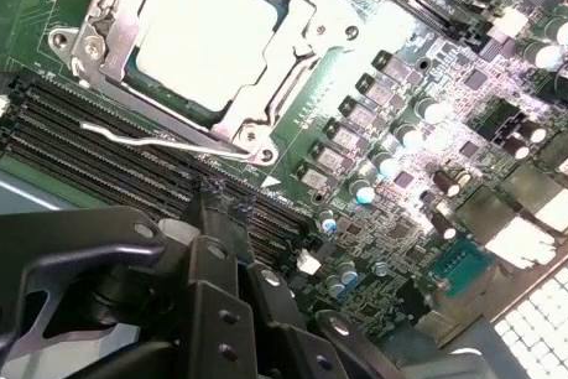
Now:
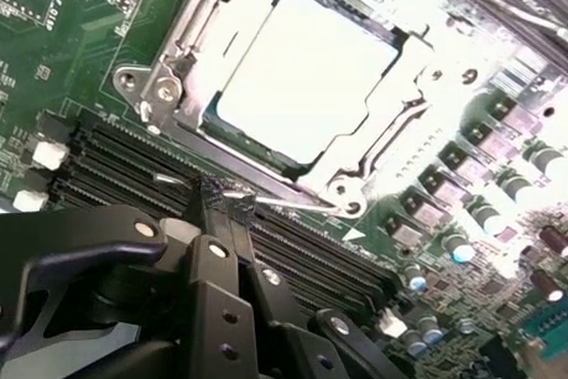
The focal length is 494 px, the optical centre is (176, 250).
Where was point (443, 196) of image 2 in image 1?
[341, 141]
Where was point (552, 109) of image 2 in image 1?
[426, 62]
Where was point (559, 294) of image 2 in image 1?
[453, 232]
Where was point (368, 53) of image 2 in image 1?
[258, 11]
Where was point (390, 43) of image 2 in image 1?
[278, 3]
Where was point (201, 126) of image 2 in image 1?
[124, 79]
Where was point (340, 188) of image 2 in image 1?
[251, 135]
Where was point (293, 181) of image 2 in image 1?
[209, 129]
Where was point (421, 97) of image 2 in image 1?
[311, 51]
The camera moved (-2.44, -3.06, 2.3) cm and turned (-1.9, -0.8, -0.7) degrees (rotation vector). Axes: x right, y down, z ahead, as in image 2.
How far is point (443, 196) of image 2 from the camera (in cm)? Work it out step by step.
In image 1: (341, 141)
Lens distortion: small
With the camera's turn undone = (341, 141) rotated by (1.9, 0.8, 0.7) degrees = (351, 125)
Shift in x = 351 - 443 = -92 px
Pixels from centre = 351 - 176 = 175 px
Depth = (focal length · move right - pixels from centre · move ahead) / shift = (494 · (-2.44) - 175 · 2.3) / (-92) = (-1205.36 - 402.5) / (-92) = -1607.86 / (-92) = 17.5 cm
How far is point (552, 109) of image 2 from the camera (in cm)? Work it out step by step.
In image 1: (426, 62)
Lens distortion: too large to triangulate
Depth ≈ 16.0 cm
